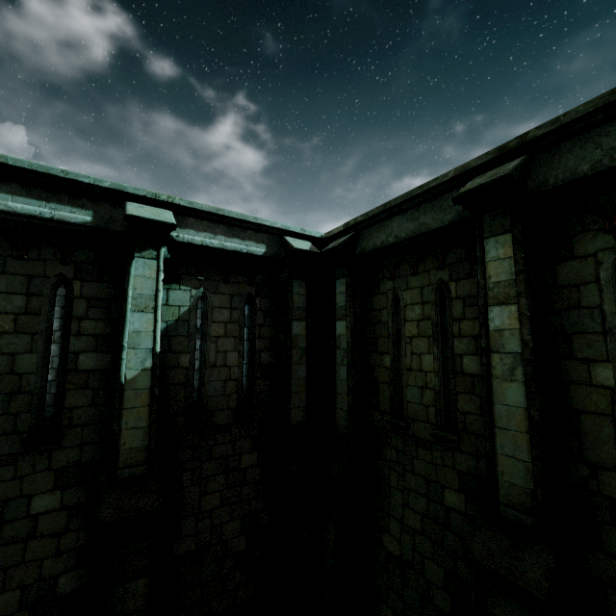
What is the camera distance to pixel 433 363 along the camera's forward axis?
5242mm

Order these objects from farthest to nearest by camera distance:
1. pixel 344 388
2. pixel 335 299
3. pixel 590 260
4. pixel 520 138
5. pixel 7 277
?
1. pixel 335 299
2. pixel 344 388
3. pixel 7 277
4. pixel 520 138
5. pixel 590 260

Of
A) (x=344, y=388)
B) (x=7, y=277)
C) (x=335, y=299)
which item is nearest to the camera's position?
(x=7, y=277)

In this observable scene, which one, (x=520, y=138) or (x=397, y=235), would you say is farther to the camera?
(x=397, y=235)

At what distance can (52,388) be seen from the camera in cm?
711

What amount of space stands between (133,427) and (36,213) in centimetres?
365

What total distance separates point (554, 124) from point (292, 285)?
4.85 m

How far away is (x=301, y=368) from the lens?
6.78m

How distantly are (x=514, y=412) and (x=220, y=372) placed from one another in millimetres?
4974

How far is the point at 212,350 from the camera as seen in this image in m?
6.21

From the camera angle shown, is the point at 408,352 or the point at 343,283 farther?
the point at 343,283

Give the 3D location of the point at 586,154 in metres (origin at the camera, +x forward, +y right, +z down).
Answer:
(3.55, 3.21, -1.77)

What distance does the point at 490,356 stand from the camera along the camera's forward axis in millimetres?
4043

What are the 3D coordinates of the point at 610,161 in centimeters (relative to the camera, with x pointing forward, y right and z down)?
(334, 328, -159)

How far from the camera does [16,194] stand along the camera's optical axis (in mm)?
4637

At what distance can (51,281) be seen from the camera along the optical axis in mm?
4926

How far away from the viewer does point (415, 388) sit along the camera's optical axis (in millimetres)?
5523

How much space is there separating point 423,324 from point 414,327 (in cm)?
19

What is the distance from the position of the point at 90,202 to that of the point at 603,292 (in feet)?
24.1

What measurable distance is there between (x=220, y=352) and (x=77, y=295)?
8.60ft

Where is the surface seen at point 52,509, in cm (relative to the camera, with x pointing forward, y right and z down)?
(465, -386, 304)

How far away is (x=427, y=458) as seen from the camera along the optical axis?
521 cm
